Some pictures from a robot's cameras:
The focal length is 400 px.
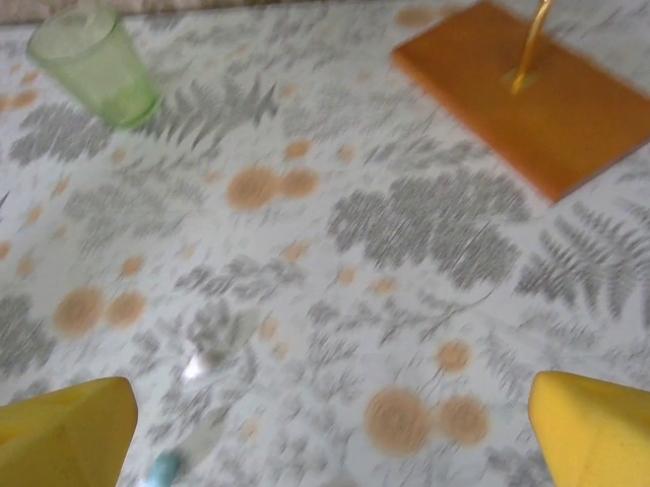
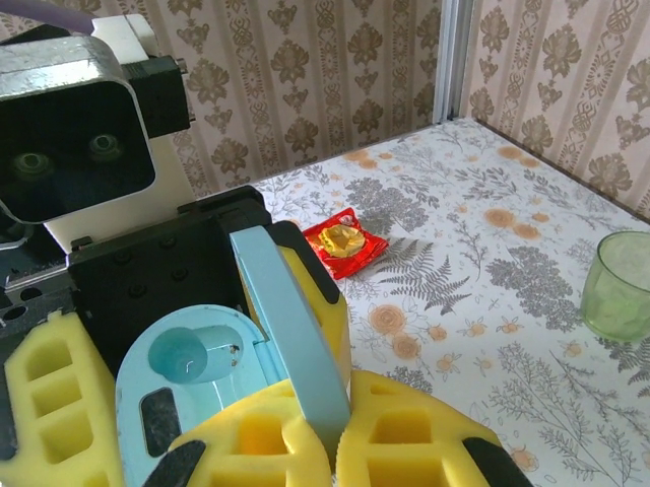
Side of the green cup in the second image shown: right.
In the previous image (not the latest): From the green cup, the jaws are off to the right as seen in the photo.
